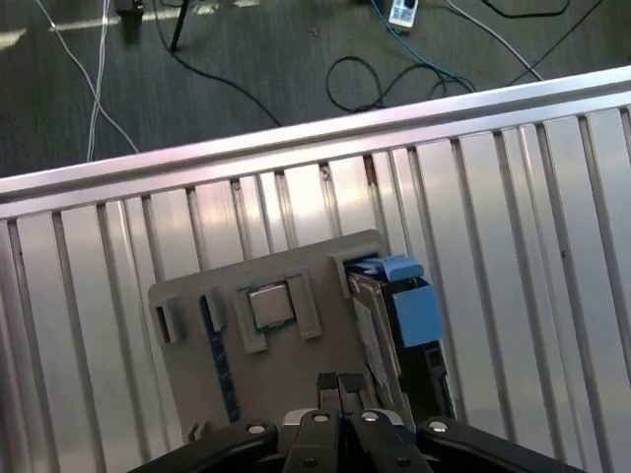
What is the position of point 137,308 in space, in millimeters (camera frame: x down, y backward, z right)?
(60, -342, -154)

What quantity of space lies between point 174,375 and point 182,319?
1.98 inches

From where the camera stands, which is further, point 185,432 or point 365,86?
point 365,86

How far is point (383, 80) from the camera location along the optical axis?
1.207 m

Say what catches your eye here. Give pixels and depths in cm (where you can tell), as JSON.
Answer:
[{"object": "square processor chip", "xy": [269, 306], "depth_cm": 32.5}, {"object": "grey holder", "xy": [280, 379], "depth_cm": 33.3}, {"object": "slatted metal table", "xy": [513, 246], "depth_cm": 35.0}, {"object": "disk", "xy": [371, 325]}]

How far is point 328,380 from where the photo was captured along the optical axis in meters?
0.145

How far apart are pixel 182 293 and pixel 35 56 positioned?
1289mm

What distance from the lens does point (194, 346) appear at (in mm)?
332

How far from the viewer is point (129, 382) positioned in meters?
0.341

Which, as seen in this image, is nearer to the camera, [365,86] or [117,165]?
[117,165]

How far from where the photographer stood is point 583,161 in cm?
35.2

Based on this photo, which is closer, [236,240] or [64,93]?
[236,240]

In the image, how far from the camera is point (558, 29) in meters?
1.229

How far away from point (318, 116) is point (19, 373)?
1.033 metres

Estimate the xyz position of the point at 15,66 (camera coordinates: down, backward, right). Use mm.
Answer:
(-537, -1190, -916)

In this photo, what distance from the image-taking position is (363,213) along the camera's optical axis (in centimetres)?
34.8

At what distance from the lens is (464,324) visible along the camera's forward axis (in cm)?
34.7

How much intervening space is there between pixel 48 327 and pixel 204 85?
1.025 meters
